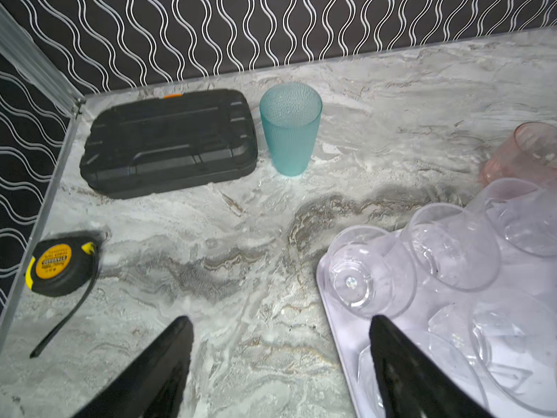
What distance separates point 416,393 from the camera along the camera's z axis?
72mm

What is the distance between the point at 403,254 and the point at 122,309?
0.34m

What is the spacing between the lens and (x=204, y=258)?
330 millimetres

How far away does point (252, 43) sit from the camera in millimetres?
490

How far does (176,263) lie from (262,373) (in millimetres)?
169

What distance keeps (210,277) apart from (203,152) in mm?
160

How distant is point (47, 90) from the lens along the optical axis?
0.47 meters

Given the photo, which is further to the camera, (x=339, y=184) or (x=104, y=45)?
(x=104, y=45)

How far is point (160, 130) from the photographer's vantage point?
1.135 feet

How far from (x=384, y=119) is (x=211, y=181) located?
323 mm

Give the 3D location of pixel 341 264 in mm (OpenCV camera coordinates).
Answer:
(83, 67, 307)

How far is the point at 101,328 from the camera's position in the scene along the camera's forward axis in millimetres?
301

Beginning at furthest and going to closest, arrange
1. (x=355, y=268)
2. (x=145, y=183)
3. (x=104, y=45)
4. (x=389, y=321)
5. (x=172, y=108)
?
1. (x=104, y=45)
2. (x=172, y=108)
3. (x=145, y=183)
4. (x=355, y=268)
5. (x=389, y=321)

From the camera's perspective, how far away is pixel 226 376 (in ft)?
0.90

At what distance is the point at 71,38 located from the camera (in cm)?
43.4

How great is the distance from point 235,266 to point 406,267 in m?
0.21

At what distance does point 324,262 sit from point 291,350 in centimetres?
10.2

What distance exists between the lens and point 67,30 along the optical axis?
1.384 feet

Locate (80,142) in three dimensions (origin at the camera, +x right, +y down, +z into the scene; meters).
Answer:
(-0.366, -0.115, 0.434)

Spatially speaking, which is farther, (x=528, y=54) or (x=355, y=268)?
(x=528, y=54)

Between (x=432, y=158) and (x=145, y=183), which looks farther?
(x=432, y=158)

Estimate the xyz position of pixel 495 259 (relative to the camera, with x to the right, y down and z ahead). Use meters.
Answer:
(0.205, 0.044, 0.220)

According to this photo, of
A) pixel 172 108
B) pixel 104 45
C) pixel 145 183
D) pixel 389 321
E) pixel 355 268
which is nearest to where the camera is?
pixel 389 321
